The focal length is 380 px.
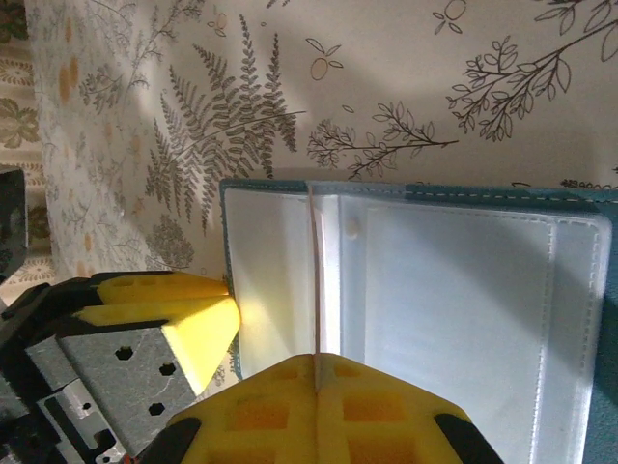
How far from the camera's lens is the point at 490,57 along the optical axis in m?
0.098

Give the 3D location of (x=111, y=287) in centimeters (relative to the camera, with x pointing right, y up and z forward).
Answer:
(-9.6, -2.7, 18.0)

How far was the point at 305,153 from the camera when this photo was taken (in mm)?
149

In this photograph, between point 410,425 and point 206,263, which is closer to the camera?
point 410,425

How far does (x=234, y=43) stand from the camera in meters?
0.174

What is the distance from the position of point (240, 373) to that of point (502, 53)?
175 mm

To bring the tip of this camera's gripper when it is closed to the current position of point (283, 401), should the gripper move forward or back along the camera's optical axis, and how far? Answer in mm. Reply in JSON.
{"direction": "back", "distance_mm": 23}

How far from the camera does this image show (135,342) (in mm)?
142

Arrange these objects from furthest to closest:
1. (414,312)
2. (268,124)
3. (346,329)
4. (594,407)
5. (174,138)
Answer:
(174,138), (268,124), (346,329), (414,312), (594,407)

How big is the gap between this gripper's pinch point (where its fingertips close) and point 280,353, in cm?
6.9

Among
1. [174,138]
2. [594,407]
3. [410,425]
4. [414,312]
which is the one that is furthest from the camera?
[174,138]

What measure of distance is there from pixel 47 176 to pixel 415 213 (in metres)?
0.527

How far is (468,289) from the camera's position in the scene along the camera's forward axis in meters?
0.101

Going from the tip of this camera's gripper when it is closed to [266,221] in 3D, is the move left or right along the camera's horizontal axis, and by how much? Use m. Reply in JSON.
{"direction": "left", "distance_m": 0.020}

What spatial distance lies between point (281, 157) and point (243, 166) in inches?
1.09

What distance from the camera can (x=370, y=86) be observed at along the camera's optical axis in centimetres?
12.5

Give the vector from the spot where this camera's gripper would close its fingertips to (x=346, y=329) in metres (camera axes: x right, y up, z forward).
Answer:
(0.011, 0.001, 0.040)

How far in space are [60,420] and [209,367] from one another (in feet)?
0.184

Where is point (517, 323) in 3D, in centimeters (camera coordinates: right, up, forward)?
(5.1, -2.3, 9.3)

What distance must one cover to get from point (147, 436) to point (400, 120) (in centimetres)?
15.5

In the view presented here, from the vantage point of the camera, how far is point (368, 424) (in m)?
0.061

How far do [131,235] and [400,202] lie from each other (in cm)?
24.3

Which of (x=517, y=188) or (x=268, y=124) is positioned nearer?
(x=517, y=188)

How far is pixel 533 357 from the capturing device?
0.091 meters

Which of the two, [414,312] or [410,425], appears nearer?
[410,425]

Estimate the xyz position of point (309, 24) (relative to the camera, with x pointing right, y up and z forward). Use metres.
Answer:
(-0.001, 0.078, 0.141)

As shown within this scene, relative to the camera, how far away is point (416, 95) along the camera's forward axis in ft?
0.373
